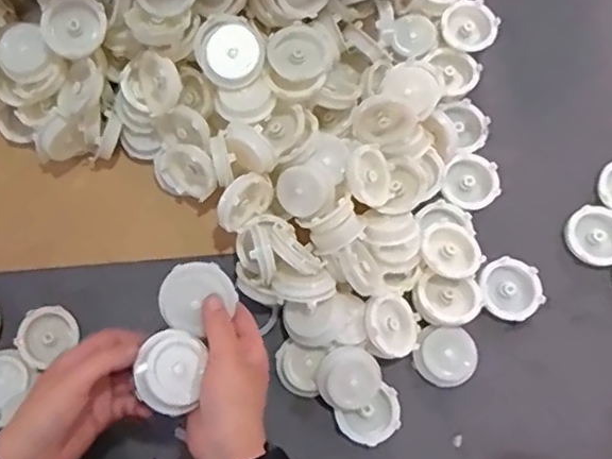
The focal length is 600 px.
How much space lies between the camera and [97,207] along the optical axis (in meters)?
0.652

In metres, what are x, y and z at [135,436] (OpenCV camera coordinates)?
(-0.165, 0.199, 0.572)

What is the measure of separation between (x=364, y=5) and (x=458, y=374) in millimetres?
366

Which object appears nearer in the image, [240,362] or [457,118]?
[240,362]

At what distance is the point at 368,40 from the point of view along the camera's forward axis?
2.058 feet

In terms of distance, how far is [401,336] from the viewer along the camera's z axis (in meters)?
0.595

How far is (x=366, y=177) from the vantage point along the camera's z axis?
1.910 feet

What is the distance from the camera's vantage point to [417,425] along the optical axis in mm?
593

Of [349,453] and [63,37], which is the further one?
[349,453]

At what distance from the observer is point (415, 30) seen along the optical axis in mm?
669

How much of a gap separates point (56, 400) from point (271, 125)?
0.316 m

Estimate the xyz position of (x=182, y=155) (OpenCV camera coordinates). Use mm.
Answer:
(-121, -72, 574)

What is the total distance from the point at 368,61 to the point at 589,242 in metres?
0.287

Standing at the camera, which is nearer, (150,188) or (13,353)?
(13,353)

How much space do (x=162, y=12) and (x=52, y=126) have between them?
0.153 meters

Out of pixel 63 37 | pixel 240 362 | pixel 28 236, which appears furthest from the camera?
pixel 28 236

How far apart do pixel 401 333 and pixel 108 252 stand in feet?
1.070

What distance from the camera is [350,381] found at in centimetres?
56.3

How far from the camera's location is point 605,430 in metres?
0.623

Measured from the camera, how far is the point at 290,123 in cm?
58.6

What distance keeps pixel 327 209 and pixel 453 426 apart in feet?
0.777

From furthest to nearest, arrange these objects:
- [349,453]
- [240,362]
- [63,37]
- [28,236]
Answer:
[28,236]
[349,453]
[63,37]
[240,362]

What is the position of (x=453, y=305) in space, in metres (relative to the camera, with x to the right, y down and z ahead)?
(0.137, 0.072, 0.606)
